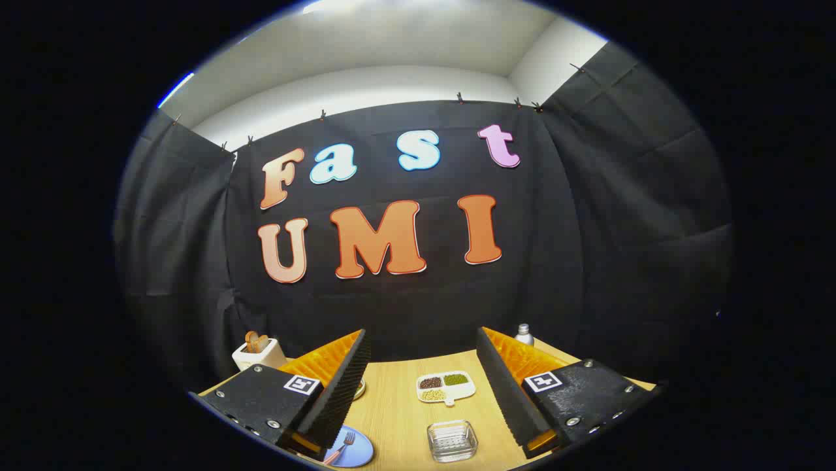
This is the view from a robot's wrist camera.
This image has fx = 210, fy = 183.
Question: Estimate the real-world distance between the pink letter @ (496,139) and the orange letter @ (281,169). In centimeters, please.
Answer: 100.7 centimetres

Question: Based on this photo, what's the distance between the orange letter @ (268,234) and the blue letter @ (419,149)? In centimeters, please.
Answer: 78.7 centimetres

